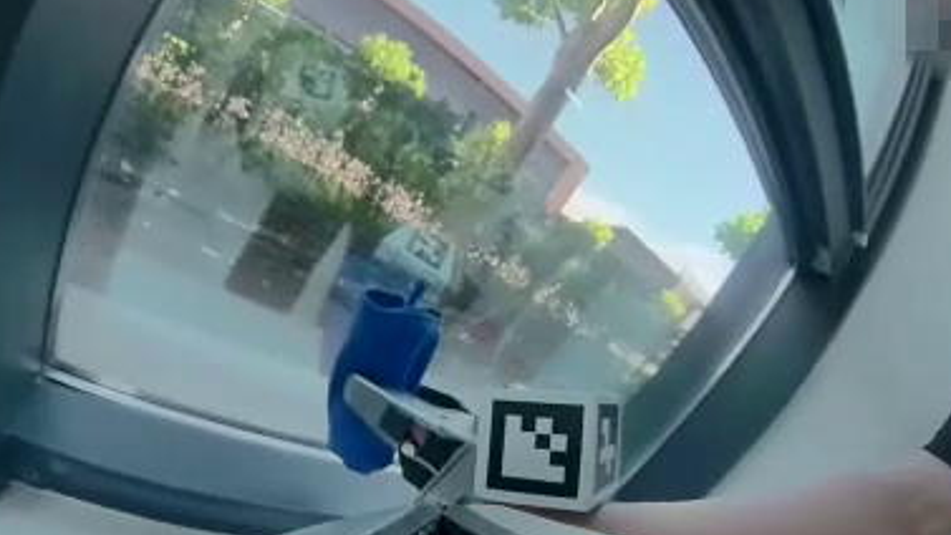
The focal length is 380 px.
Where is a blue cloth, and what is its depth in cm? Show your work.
Location: (392, 339)
Endpoints: (334, 361), (411, 392)
Size in pixels = sqrt((411 - 334)^2 + (392 - 361)^2) = 83 px
Physical size ≈ 6.5 cm
Depth = focal length * physical size / size in pixels = 380 * 6.5 / 83 = 29.8 cm
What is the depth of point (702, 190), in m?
0.44
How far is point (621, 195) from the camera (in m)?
0.41
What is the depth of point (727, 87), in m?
0.33
